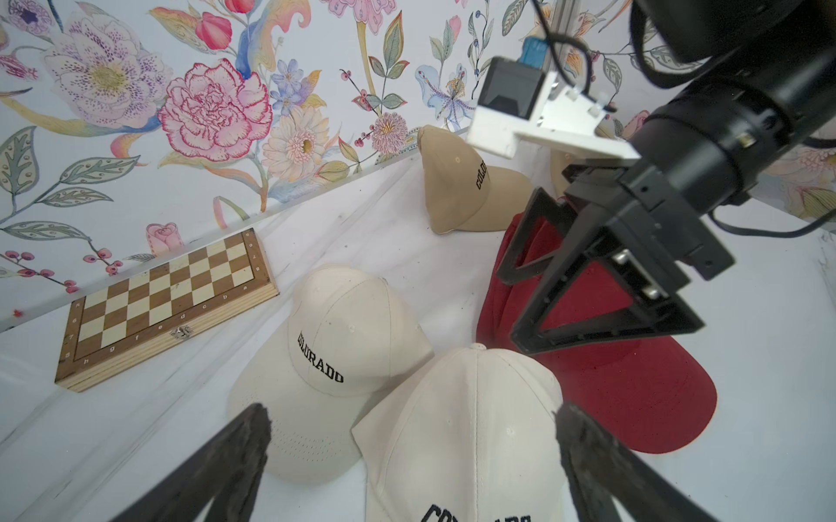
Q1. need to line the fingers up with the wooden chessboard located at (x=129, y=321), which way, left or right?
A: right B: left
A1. B

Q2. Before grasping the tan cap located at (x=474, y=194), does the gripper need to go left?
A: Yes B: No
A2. B

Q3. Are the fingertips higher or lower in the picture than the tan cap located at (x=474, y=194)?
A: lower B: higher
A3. A

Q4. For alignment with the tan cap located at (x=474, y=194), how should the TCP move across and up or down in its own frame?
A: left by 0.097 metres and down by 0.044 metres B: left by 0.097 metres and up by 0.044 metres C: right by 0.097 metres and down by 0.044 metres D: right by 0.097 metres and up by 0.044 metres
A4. C

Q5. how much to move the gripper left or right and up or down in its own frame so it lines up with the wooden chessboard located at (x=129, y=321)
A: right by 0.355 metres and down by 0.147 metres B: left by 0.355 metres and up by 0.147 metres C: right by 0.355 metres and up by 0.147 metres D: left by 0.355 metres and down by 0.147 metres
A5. D

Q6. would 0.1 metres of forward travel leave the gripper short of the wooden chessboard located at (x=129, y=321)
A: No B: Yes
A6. B

